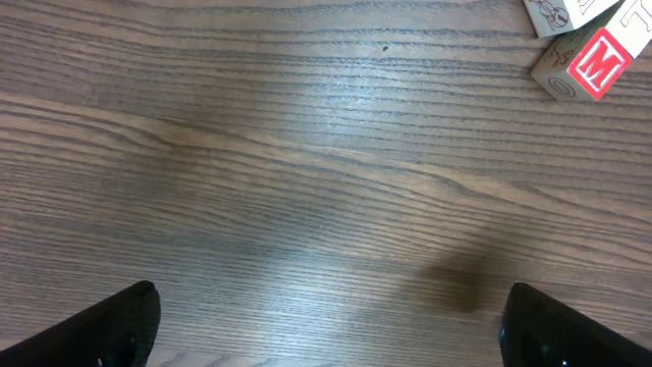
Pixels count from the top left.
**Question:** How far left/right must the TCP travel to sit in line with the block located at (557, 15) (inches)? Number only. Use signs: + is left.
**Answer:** -5.2

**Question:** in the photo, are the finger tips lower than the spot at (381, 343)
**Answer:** no

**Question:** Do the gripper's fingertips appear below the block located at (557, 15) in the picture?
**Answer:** yes

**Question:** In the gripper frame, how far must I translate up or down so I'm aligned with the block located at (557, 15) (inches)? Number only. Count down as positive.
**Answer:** -3.0

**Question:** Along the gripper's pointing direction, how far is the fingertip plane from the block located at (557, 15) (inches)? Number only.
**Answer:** 5.5

